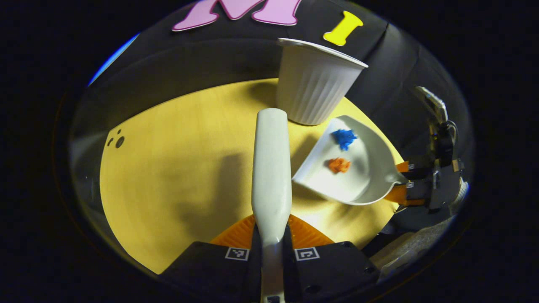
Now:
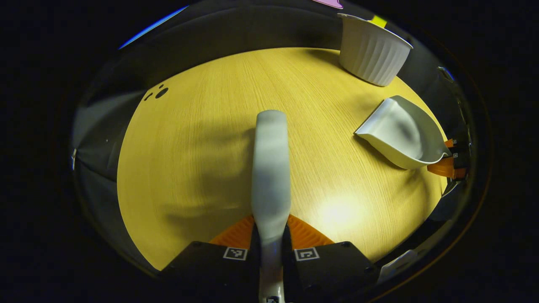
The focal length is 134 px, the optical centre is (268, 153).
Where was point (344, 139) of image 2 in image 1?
hidden
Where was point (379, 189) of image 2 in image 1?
hidden
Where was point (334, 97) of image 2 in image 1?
hidden
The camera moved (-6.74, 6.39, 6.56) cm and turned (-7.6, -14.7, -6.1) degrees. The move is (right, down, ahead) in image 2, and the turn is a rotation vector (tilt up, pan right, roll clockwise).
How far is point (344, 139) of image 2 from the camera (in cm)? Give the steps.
In image 1: hidden, so can't triangulate
Depth: about 16.7 cm
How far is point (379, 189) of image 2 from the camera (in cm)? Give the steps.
In image 1: hidden, so can't triangulate
Depth: about 13.5 cm
